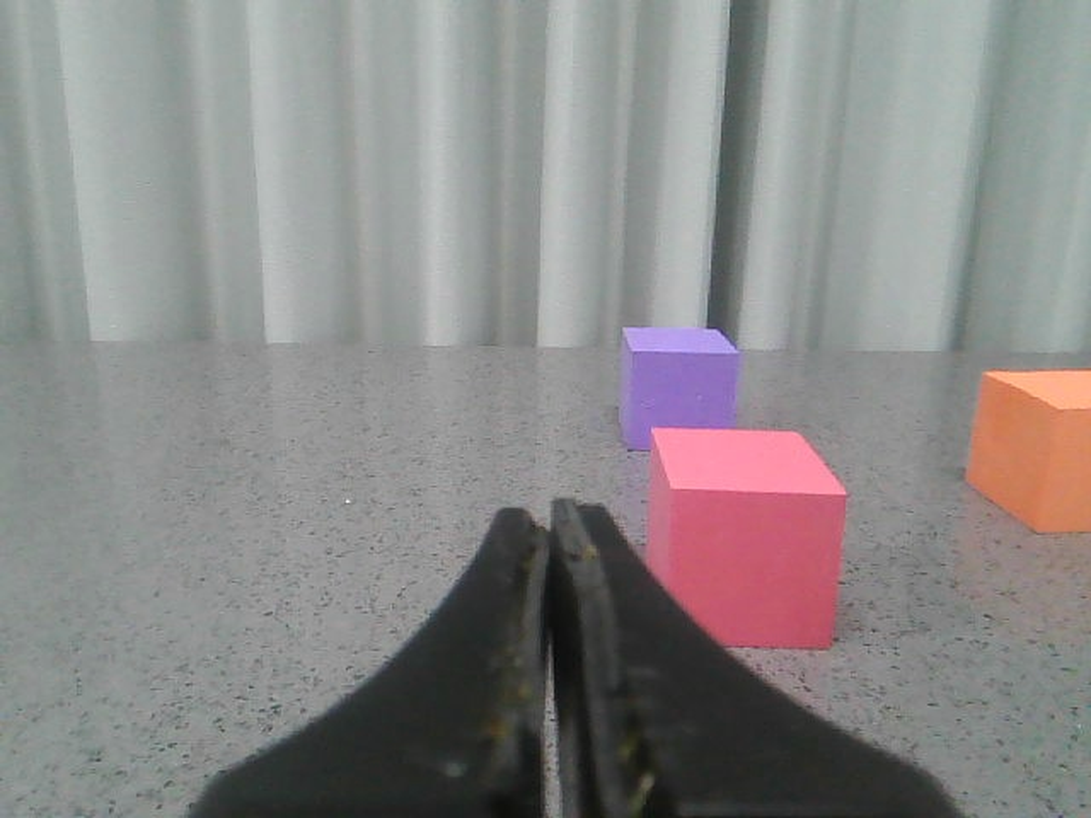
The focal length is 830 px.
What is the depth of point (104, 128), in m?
0.658
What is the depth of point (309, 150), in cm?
67.7
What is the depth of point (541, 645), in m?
0.100
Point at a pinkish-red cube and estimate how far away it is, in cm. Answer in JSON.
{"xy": [745, 534], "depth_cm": 28.6}
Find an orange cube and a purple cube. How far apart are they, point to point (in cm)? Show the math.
Orange cube: pixel (1035, 447), depth ≈ 38.9 cm
Purple cube: pixel (681, 385), depth ≈ 47.1 cm
Difference across the image ≈ 15.2 cm
Depth difference = 47.1 - 38.9 = 8.2 cm
Straight-line distance = √(difference across the image² + depth difference²) = √(15.2² + 8.2²) = 17.3 cm
